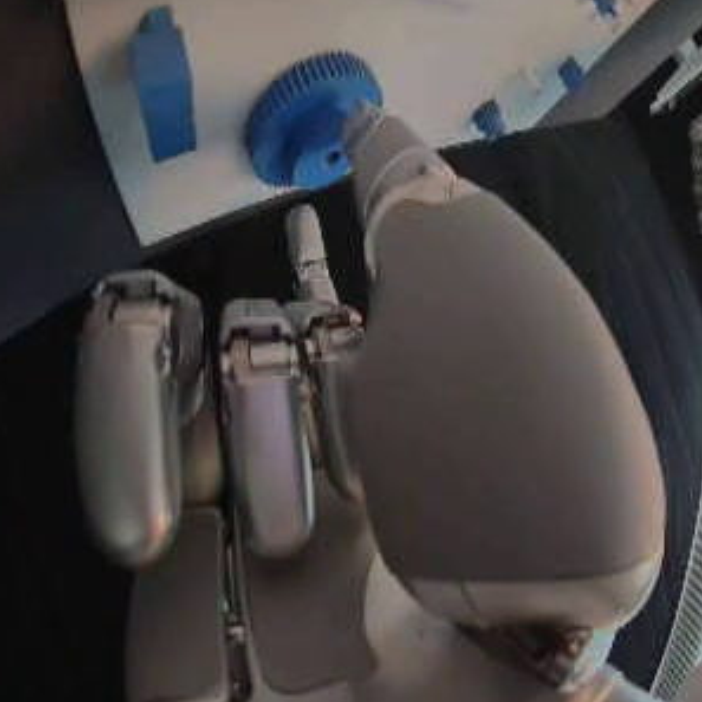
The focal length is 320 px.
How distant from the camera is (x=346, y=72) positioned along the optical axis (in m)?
0.093

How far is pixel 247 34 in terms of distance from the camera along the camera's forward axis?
0.228 ft

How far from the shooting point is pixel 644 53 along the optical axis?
0.225 m

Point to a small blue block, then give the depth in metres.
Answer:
(164, 79), 0.050 metres

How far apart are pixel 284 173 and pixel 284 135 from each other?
17 millimetres

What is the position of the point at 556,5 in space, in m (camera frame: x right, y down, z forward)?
(0.113, -0.150, 0.107)

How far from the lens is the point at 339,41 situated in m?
0.087

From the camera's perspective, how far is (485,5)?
9.2 centimetres

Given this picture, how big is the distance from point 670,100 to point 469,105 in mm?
1550

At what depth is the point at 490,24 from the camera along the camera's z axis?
0.107m

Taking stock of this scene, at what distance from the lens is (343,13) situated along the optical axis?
0.077 metres

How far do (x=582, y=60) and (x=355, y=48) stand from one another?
0.840 feet

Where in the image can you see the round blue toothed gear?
(308, 117)

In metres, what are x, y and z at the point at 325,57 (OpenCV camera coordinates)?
(-0.011, -0.079, 0.090)

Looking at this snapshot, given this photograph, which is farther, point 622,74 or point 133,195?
point 622,74

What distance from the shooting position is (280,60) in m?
0.084

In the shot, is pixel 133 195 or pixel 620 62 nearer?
pixel 133 195

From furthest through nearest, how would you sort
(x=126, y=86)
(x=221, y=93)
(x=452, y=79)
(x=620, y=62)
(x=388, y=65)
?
(x=620, y=62)
(x=452, y=79)
(x=388, y=65)
(x=221, y=93)
(x=126, y=86)

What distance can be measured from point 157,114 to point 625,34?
14.98 inches
